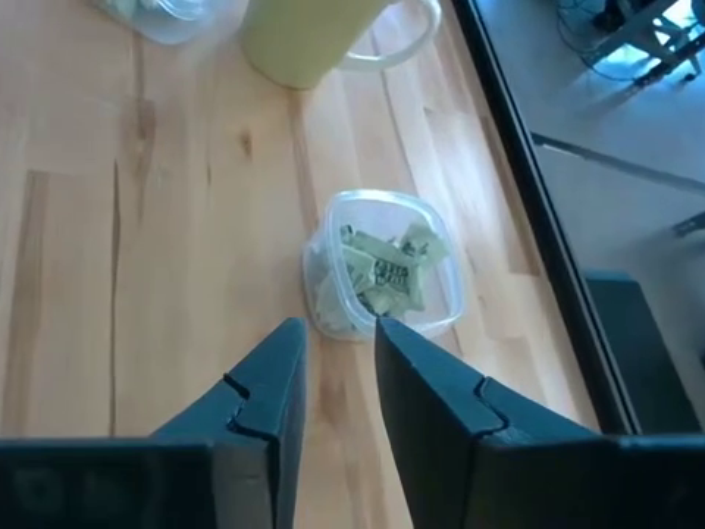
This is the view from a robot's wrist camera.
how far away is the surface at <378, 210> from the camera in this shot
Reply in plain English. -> The depth of the surface at <378, 210> is 283 mm.
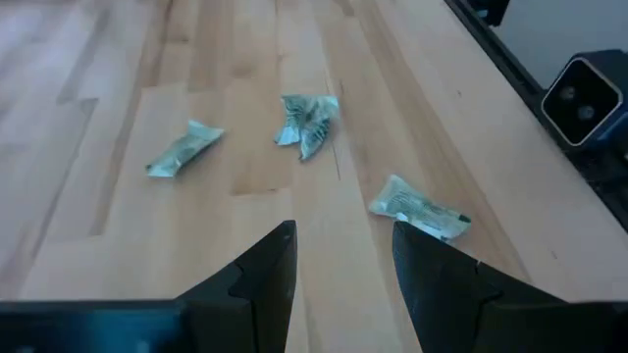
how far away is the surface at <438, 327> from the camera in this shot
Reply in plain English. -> The depth of the surface at <438, 327> is 74 mm.
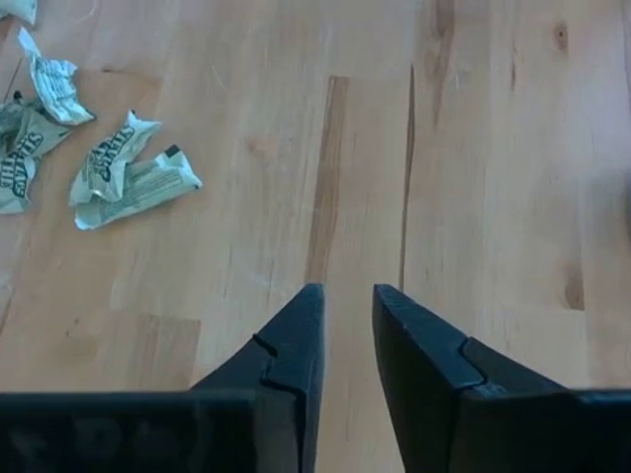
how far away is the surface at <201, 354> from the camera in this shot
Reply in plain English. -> The depth of the surface at <201, 354> is 187 mm.
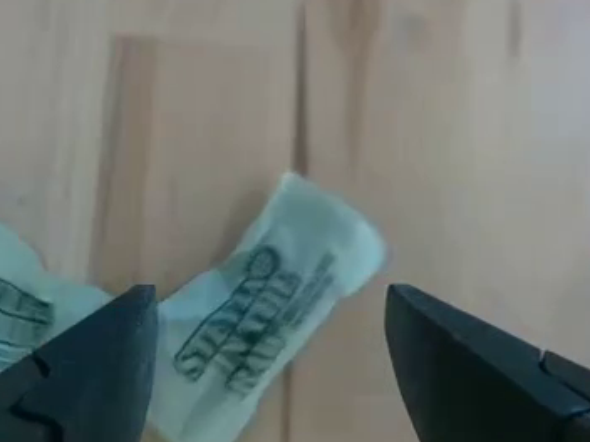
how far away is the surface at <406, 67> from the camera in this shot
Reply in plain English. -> The depth of the surface at <406, 67> is 137 mm.
